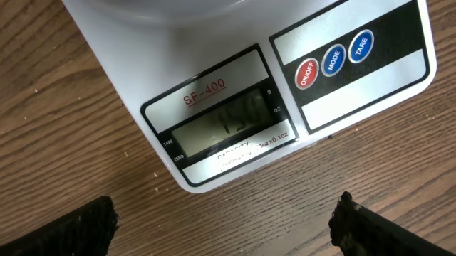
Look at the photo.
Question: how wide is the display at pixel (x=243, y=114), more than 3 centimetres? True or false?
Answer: false

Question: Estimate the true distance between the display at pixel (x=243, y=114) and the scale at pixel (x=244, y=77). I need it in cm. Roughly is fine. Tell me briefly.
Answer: Estimated: 2 centimetres.

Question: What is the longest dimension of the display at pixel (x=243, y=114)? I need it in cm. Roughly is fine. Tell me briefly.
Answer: Looks like 5 centimetres.

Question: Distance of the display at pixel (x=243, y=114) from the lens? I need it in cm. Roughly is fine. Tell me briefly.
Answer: Looks like 12 centimetres.

